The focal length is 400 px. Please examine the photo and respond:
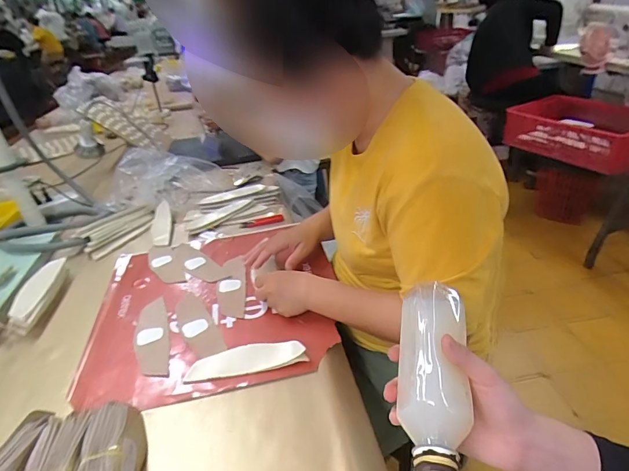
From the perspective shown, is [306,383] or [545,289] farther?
[545,289]

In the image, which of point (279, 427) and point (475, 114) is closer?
point (279, 427)

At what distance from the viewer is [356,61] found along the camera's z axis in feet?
1.868

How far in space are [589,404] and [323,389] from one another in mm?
1118

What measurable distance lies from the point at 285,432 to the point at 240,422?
0.061m

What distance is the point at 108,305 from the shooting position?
71.1cm

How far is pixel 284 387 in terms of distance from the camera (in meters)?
0.531

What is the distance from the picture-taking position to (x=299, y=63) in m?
0.578

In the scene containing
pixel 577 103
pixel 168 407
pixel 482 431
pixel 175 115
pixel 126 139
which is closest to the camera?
pixel 482 431

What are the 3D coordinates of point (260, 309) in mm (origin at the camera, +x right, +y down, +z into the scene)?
(-88, 123, 664)

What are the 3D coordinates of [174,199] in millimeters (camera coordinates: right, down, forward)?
(-356, -91, 1023)

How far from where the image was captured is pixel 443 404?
0.977 feet

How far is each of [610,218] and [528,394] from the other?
877 millimetres

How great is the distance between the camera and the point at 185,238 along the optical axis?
34.33 inches

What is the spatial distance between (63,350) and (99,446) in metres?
0.281

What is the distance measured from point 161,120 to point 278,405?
1.529 metres

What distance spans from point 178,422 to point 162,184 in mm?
724

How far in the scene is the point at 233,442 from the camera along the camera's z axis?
0.478m

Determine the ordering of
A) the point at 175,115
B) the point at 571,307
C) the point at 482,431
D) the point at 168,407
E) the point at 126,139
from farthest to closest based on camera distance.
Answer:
the point at 175,115
the point at 571,307
the point at 126,139
the point at 168,407
the point at 482,431

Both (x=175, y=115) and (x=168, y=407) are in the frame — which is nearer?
(x=168, y=407)

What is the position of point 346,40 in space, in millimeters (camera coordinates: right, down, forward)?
(38, -233, 479)

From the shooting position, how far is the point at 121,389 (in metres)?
0.551

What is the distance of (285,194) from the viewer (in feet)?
3.729
